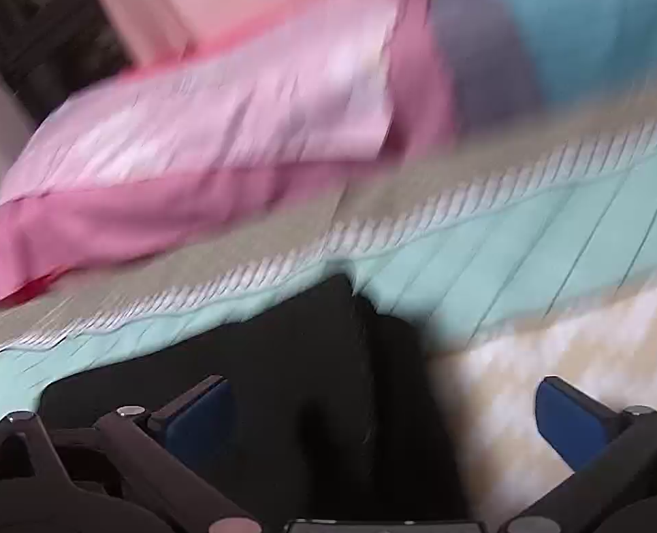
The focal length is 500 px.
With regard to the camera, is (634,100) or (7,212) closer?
(634,100)

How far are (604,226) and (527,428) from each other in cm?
10.7

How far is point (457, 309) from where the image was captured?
234mm

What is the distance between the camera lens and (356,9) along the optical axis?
29.95 inches

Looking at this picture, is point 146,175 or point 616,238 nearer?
point 616,238

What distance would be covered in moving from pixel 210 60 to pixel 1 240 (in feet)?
1.947

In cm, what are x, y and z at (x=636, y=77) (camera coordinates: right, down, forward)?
(44.5, -28.0, 61.1)

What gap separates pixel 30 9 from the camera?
153.5 centimetres

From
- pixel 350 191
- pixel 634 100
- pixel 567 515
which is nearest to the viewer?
pixel 567 515

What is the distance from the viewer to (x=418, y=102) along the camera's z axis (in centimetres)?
69.5

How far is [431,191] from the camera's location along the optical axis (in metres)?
0.301

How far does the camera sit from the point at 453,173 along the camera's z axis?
302 mm

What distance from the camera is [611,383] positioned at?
0.565 ft

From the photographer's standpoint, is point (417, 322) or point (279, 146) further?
point (279, 146)

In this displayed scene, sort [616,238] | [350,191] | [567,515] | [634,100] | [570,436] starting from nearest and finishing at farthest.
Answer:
[567,515] < [570,436] < [616,238] < [634,100] < [350,191]

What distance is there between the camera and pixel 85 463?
81mm

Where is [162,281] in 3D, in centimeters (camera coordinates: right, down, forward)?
(-12.5, 1.2, 37.0)

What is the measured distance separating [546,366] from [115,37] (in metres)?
1.616

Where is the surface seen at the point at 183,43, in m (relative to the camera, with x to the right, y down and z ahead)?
(-0.436, -0.645, 1.349)

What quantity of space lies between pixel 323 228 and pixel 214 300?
0.085m

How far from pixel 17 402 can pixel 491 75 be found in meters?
0.687

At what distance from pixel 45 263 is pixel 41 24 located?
1174 millimetres

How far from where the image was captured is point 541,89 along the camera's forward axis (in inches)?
25.83
